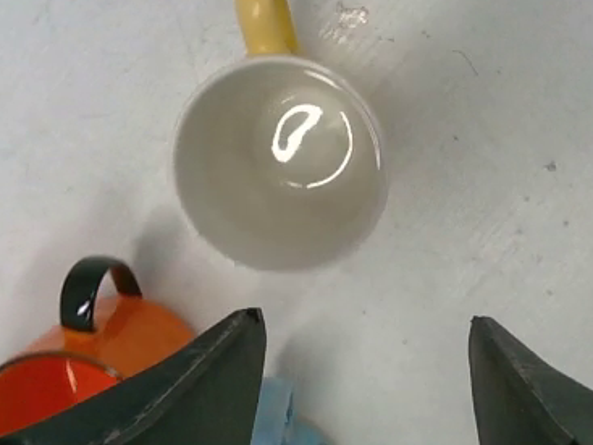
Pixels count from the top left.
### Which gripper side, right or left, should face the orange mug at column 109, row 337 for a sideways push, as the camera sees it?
left

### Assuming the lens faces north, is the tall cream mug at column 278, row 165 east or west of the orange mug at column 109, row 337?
east

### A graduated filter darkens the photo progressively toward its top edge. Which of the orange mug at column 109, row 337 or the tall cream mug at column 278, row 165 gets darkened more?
the tall cream mug

